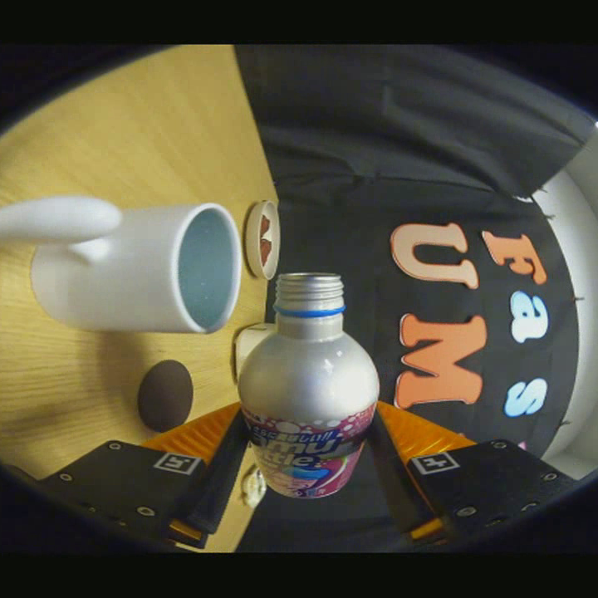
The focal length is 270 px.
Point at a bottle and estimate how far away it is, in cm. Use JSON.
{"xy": [311, 376], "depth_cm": 10.1}
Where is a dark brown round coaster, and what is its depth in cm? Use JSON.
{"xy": [166, 389], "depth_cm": 26.0}
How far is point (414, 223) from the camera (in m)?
0.796
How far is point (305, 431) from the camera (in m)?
0.100
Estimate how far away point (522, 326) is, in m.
0.714
